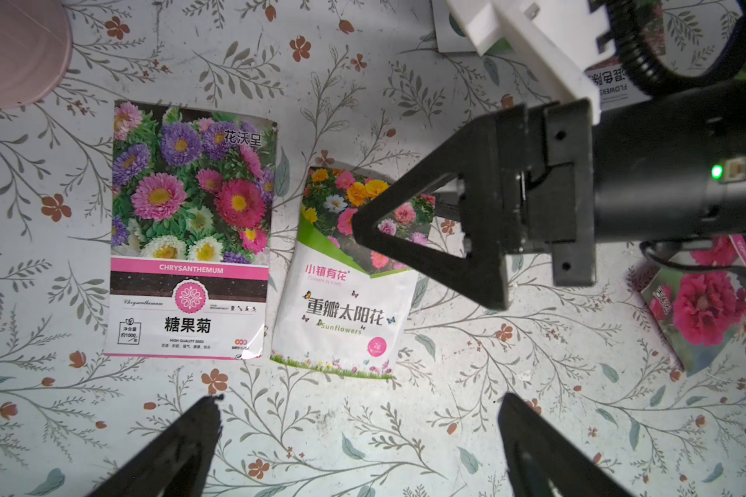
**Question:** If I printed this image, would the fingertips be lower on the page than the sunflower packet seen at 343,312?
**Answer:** Yes

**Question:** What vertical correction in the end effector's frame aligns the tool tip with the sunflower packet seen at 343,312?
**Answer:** Down: 0.059 m

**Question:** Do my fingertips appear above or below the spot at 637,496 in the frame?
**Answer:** Above

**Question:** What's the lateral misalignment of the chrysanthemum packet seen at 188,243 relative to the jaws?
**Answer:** Left: 0.125 m

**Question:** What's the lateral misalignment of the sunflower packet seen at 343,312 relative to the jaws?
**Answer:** Left: 0.008 m

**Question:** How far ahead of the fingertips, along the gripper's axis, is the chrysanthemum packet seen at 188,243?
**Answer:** 0.131 m

